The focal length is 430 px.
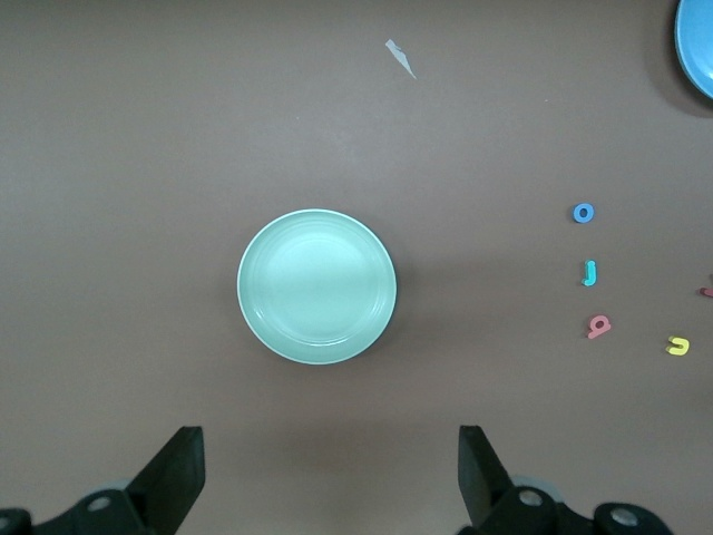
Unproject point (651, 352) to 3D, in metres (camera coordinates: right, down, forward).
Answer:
(0.392, 0.108, 0.576)

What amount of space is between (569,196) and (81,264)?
24.79 inches

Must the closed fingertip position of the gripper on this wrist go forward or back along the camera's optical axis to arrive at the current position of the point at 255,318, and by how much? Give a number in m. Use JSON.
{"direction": "forward", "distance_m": 0.384}

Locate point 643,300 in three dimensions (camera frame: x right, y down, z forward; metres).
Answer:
(0.373, 0.037, 0.563)

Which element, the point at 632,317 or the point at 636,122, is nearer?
the point at 636,122

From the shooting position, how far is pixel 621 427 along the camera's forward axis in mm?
595

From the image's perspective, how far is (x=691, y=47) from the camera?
0.502 m

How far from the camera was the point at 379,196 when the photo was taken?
21.25 inches

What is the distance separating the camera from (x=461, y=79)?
515 millimetres

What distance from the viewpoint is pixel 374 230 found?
1.795 ft

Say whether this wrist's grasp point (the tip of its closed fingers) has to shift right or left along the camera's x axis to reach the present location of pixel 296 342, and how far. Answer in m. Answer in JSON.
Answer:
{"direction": "left", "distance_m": 0.071}

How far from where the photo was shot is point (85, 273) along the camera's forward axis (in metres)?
0.556

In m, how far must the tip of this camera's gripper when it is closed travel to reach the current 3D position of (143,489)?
0.070

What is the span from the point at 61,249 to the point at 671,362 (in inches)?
32.27

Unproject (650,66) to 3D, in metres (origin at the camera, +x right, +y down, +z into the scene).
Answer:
(0.348, -0.247, 0.513)

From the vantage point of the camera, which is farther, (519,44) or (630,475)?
(630,475)

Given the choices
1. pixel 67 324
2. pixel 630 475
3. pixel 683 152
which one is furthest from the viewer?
pixel 630 475

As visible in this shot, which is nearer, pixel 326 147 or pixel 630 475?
pixel 326 147

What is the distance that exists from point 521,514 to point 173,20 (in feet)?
1.952

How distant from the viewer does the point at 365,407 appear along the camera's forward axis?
23.20 inches

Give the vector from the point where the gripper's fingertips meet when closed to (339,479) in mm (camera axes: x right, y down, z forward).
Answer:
(-19, 231, 444)

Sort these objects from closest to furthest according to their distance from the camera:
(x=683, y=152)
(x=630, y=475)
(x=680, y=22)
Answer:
1. (x=680, y=22)
2. (x=683, y=152)
3. (x=630, y=475)

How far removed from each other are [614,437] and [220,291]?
577 mm

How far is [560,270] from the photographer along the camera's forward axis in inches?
21.89

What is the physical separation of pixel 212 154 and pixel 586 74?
464 millimetres

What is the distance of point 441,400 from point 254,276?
30.0cm

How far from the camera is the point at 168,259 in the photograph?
55.3 cm
